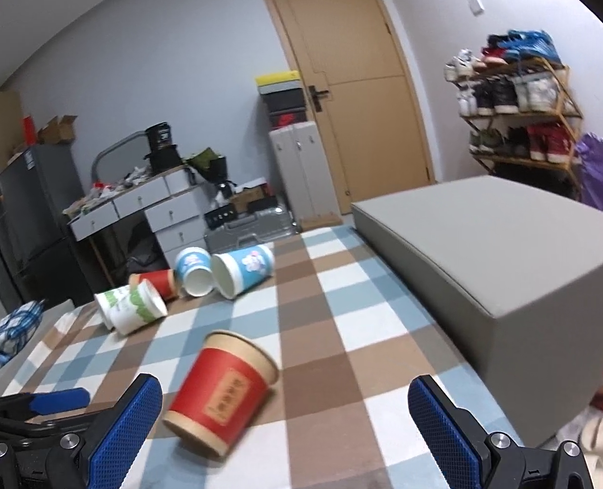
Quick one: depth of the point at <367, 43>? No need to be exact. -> 182 centimetres.
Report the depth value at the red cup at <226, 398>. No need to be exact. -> 17 centimetres.
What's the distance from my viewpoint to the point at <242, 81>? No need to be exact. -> 184 centimetres.
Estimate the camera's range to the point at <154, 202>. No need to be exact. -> 161 centimetres.
